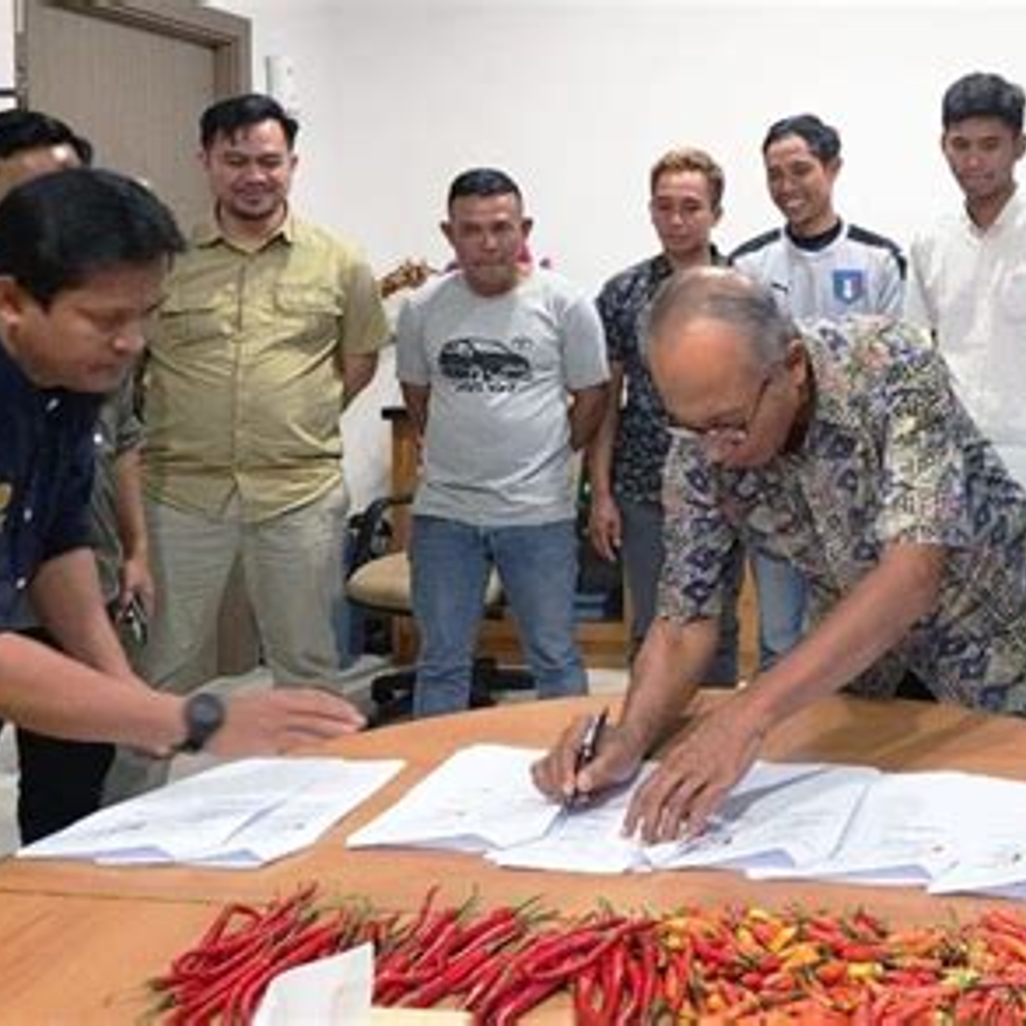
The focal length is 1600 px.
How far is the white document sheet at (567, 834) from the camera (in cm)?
158.5
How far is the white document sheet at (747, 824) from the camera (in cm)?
164.1
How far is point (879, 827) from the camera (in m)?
1.582
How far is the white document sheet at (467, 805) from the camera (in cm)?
170.1
